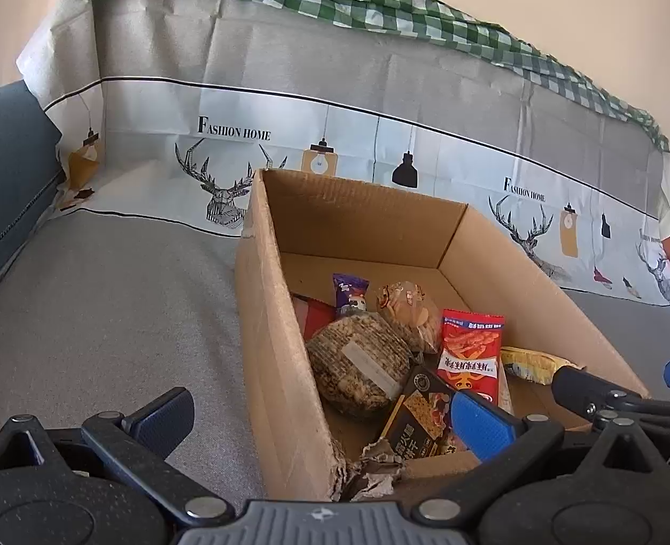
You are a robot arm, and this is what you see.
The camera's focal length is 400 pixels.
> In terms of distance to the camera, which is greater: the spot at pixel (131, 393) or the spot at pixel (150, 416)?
The spot at pixel (131, 393)
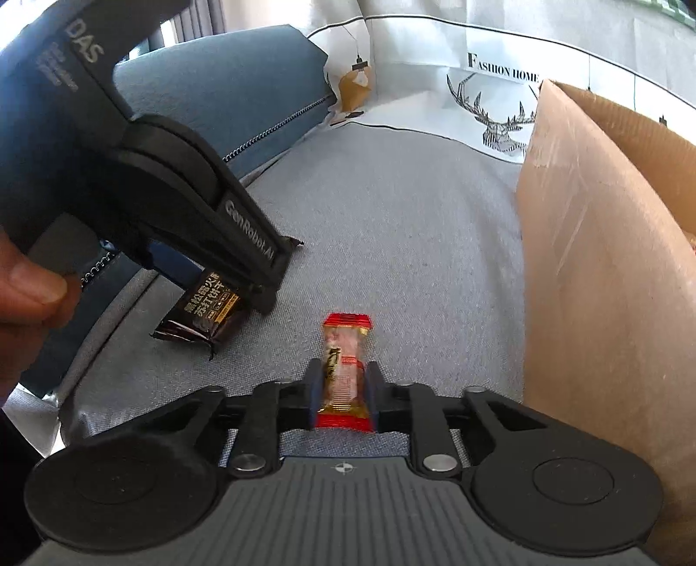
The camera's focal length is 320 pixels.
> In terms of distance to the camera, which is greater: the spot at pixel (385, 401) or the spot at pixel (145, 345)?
The spot at pixel (145, 345)
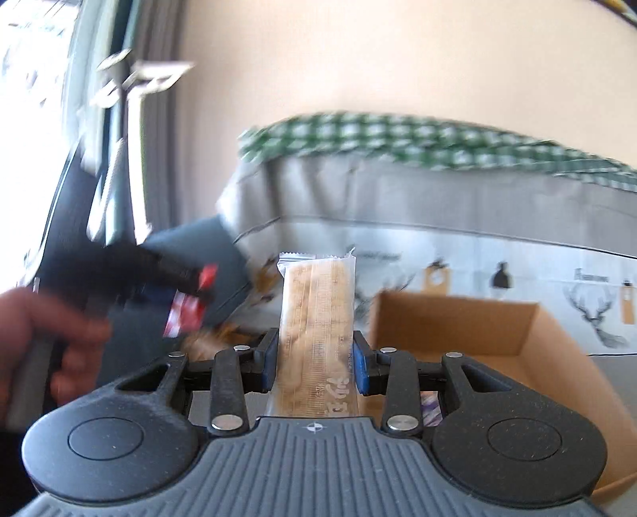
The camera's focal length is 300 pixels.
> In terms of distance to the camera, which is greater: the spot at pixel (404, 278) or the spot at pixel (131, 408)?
The spot at pixel (404, 278)
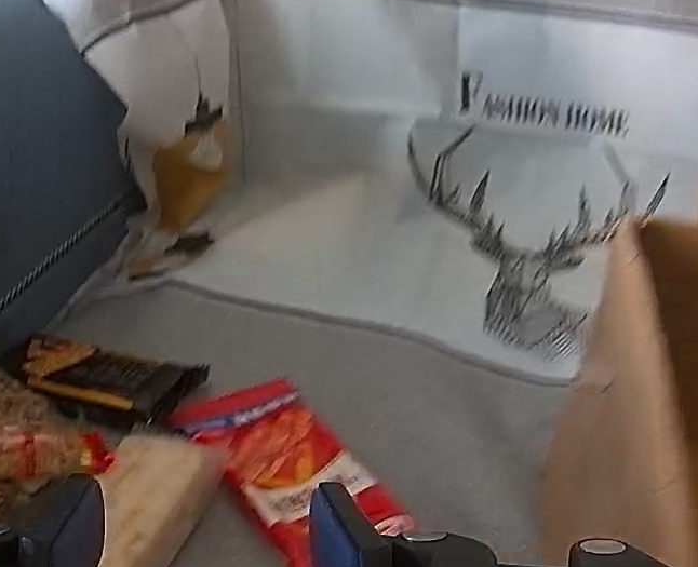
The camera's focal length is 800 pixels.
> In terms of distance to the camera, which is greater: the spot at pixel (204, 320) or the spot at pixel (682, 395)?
The spot at pixel (204, 320)
